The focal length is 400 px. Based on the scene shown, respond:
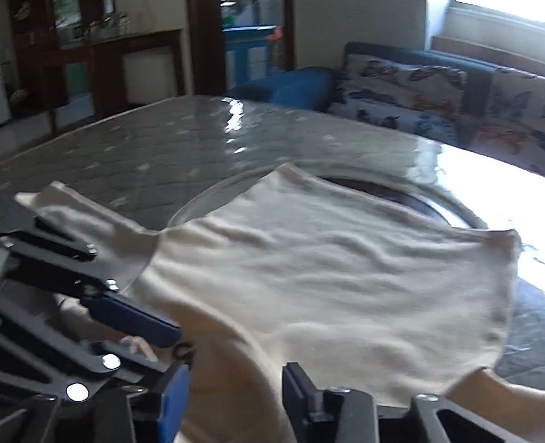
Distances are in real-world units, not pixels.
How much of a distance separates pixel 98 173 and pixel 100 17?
3.166 meters

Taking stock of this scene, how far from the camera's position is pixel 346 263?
0.332 metres

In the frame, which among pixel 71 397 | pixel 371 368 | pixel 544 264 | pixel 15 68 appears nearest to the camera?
pixel 71 397

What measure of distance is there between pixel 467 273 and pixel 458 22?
8.183ft

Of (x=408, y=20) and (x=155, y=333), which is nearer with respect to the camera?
(x=155, y=333)

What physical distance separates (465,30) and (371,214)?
2.413 meters

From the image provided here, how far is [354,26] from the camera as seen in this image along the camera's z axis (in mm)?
2031

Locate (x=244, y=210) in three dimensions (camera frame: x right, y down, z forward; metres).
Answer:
(-0.028, -0.011, 0.406)

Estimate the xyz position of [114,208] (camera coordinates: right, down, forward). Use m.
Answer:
(-0.174, -0.017, 0.425)

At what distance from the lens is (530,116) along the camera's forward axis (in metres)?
1.489

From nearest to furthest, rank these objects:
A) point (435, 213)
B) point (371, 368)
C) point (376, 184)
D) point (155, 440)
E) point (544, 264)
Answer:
point (155, 440), point (371, 368), point (544, 264), point (435, 213), point (376, 184)

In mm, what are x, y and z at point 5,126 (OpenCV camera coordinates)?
(-2960, -1186, 3754)

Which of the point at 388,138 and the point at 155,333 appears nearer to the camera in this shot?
the point at 155,333

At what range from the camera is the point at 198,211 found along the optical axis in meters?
0.416

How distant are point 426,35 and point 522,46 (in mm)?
750

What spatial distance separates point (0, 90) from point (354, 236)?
4744 mm

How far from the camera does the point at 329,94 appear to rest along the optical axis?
1929mm

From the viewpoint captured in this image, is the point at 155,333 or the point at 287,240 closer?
the point at 155,333

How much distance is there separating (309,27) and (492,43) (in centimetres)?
115.2

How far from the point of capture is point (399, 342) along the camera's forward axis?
0.247 metres

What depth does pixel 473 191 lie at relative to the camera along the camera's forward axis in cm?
47.3

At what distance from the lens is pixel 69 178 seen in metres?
0.513

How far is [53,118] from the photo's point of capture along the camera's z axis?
9.091 ft
